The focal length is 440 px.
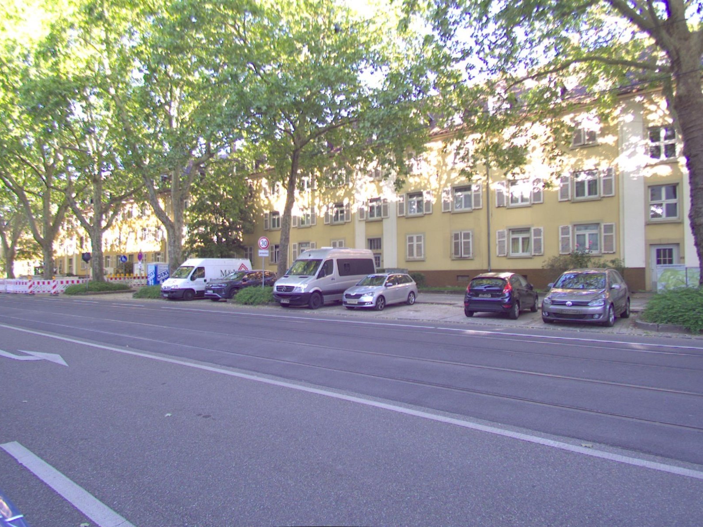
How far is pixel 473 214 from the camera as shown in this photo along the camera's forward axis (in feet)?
92.4

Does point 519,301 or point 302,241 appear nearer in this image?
point 519,301

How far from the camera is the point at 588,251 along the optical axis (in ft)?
81.0

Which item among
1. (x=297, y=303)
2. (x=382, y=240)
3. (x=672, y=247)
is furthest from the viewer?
(x=382, y=240)

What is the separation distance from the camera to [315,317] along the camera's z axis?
1490 centimetres

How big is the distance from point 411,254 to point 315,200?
976 centimetres

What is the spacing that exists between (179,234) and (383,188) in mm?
14497

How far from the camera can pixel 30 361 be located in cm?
708

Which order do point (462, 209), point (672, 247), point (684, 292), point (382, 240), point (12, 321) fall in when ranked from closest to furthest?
point (684, 292), point (12, 321), point (672, 247), point (462, 209), point (382, 240)

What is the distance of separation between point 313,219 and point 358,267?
1565 centimetres

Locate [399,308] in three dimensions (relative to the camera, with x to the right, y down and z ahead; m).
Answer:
(2.05, 1.87, 18.97)

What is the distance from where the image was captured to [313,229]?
118 feet

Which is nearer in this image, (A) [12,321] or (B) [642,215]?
(A) [12,321]

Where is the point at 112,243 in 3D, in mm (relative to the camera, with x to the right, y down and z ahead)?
(-30829, -2470, 54791)

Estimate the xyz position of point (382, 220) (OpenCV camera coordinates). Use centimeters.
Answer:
(219, -305, 3197)

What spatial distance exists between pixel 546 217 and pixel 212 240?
2637cm

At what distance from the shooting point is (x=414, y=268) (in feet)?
100

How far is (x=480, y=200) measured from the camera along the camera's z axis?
27902mm

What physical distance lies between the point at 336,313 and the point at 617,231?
53.5ft

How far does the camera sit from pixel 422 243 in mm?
30183

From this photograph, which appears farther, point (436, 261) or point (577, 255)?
point (436, 261)

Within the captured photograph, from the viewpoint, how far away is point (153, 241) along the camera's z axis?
4905 cm

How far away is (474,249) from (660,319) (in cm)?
1646
